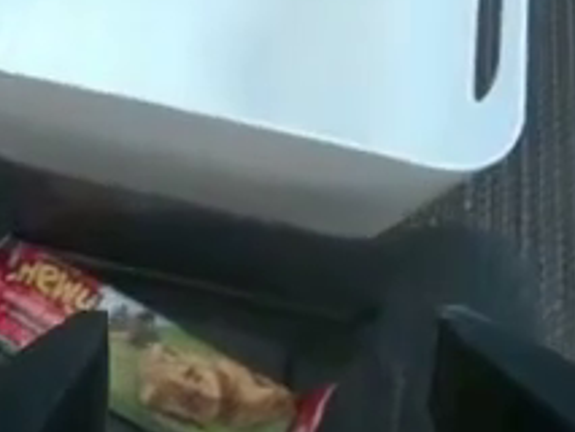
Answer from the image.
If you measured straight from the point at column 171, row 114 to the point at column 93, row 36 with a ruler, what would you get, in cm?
approx 10.8 cm
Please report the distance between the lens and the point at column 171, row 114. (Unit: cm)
Estimated at 23.9 cm.
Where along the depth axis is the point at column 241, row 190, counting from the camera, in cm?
The depth is 27.4 cm.
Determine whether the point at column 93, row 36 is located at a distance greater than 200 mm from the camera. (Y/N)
Y.
